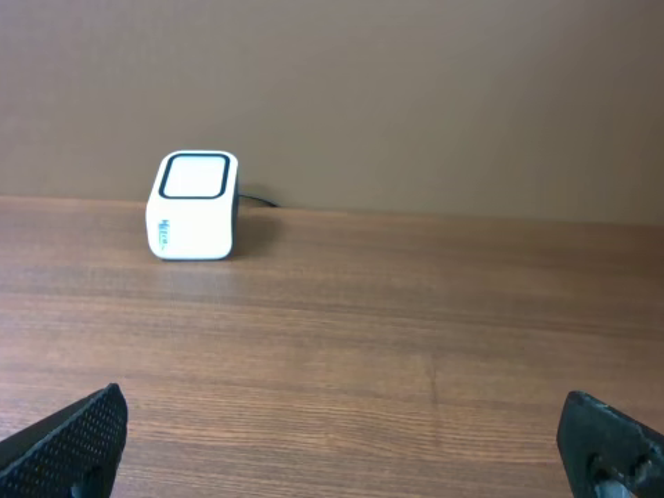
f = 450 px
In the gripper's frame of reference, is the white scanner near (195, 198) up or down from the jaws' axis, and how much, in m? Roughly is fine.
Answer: Go 0.08 meters down.
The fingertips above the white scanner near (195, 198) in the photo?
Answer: No.
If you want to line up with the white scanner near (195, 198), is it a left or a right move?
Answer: It's left for the white scanner near (195, 198).
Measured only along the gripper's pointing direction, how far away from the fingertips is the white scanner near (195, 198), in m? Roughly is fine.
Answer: The white scanner near (195, 198) is 0.39 meters ahead.
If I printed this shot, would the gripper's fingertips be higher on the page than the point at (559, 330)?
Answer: No.
